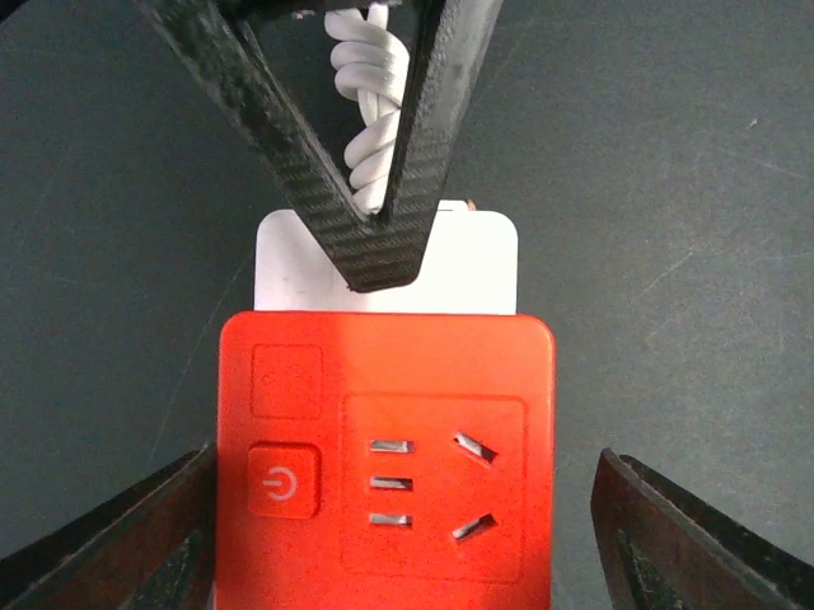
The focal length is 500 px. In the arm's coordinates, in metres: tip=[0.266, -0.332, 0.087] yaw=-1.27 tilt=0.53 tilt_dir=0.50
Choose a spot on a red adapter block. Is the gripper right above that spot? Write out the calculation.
Red adapter block: at (386, 439)
Where the gripper would land: (411, 481)
Gap right in the picture ≈ -0.003 m
Gap up in the picture ≈ 0.009 m
Picture right, in the arm's axes = (cos(yaw), sin(yaw)) = (cos(-1.27), sin(-1.27)) = (0.296, -0.955)
Picture up, in the arm's axes = (-sin(yaw), cos(yaw)) = (0.955, 0.296)
Move = gap right × picture right + gap up × picture up = -0.003 × (0.296, -0.955) + 0.009 × (0.955, 0.296) = (0.008, 0.006) m
New position = tip + move = (0.266, -0.332) + (0.008, 0.006) = (0.274, -0.326) m
Distance to move = √(0.008² + 0.006²) = 0.010 m
Lined up (within 0.02 m)? 0.010 < 0.02, so yes
